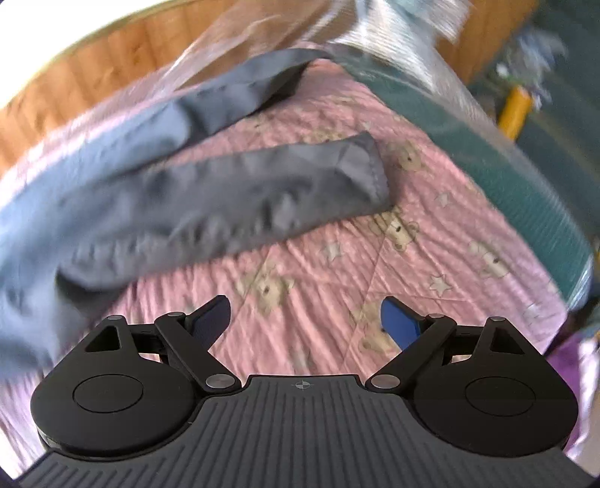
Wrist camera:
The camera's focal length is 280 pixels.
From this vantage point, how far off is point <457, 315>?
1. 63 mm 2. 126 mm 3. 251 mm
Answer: 3
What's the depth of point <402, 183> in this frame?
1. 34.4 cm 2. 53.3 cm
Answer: 1
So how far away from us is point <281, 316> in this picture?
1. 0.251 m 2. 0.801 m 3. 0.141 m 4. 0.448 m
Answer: 1
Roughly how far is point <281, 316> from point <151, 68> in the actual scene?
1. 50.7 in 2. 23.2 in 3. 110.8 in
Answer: 2
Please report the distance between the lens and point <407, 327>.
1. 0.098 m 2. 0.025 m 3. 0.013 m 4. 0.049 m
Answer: 1
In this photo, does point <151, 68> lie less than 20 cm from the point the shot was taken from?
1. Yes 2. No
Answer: 2
